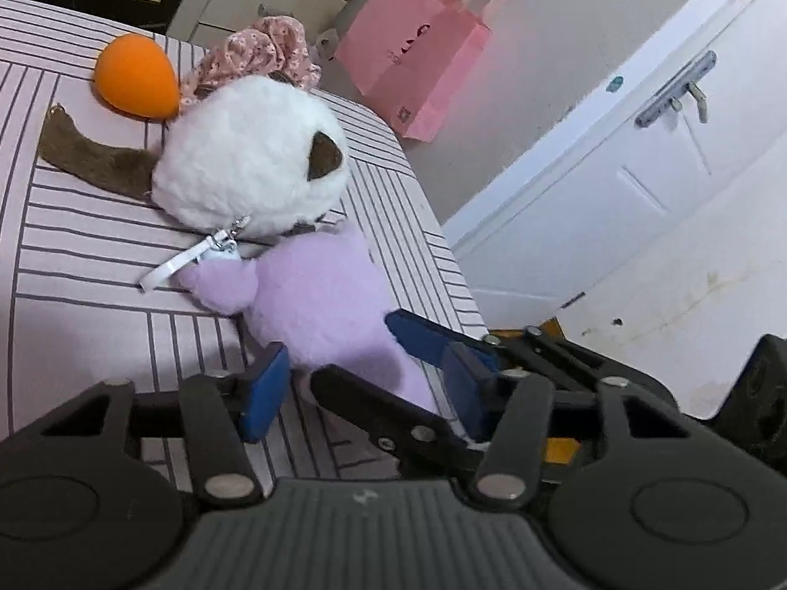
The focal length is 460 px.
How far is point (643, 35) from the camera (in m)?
0.578
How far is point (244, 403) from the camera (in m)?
0.099
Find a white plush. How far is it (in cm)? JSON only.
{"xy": [235, 157], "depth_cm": 17.0}
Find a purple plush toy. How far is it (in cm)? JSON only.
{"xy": [314, 294], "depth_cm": 18.3}
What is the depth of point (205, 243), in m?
0.182
